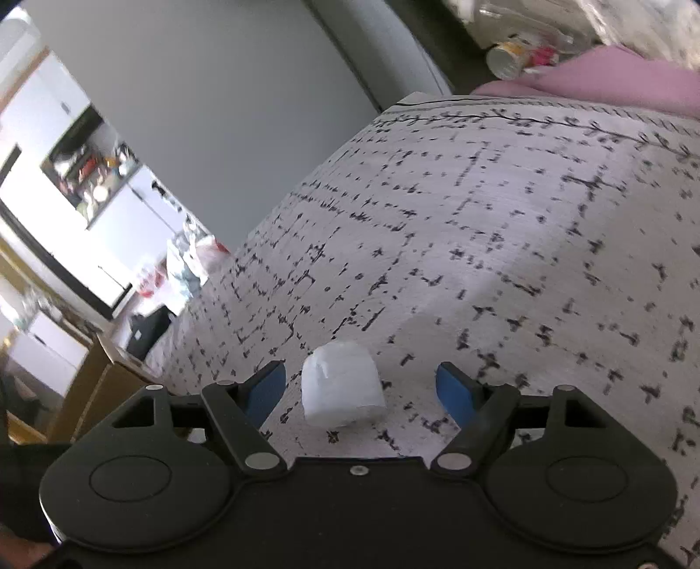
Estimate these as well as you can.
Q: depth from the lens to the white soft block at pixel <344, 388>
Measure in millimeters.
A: Somewhere near 154 mm.
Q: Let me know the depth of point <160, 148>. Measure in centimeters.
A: 96.9 cm from the camera.
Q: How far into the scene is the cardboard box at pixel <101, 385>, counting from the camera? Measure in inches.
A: Close to 7.0 in.
